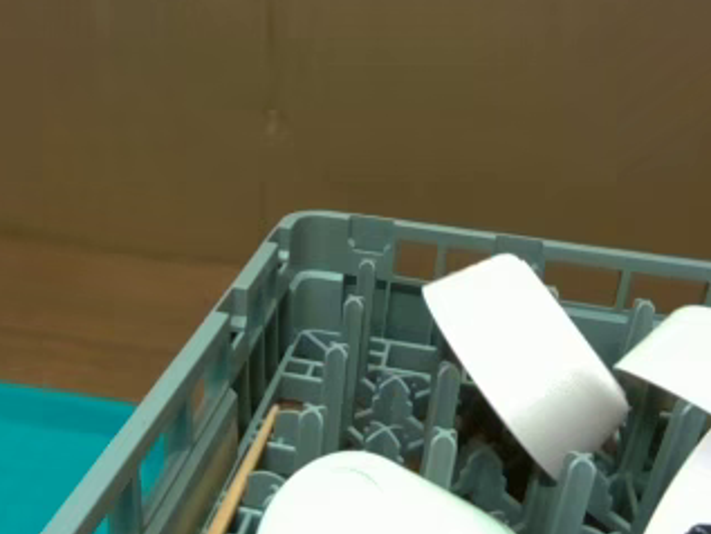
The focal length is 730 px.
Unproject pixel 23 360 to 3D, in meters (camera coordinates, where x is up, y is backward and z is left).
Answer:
(-0.062, -0.472, 0.221)

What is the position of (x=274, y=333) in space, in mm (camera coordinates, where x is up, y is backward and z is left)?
(-41, -439, 49)

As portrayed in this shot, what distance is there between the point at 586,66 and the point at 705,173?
0.125 metres

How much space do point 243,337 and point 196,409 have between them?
4.8 centimetres

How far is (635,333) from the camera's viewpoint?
43.1cm

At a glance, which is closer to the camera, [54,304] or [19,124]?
[54,304]

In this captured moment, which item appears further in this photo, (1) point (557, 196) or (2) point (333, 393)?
(1) point (557, 196)

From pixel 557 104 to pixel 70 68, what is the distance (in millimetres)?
393

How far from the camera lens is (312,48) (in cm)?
57.1

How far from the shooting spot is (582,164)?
0.577 meters

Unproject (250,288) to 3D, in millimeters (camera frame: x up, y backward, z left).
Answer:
(-11, -372, 54)

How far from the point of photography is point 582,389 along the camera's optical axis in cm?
31.4

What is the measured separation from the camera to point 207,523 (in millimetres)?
325

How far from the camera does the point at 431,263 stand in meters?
0.489

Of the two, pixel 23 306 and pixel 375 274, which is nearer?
pixel 375 274

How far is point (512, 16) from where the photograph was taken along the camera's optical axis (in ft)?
1.789

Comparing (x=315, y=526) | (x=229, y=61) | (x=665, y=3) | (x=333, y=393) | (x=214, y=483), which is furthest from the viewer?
(x=229, y=61)

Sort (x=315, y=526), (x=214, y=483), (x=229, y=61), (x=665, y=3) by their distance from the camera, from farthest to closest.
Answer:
(x=229, y=61), (x=665, y=3), (x=214, y=483), (x=315, y=526)

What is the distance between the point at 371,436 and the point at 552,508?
0.124 metres

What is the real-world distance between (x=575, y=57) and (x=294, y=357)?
304 millimetres

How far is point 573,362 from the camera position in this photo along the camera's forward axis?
316 mm

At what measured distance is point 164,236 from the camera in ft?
2.116

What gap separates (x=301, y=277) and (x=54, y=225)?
0.992 feet
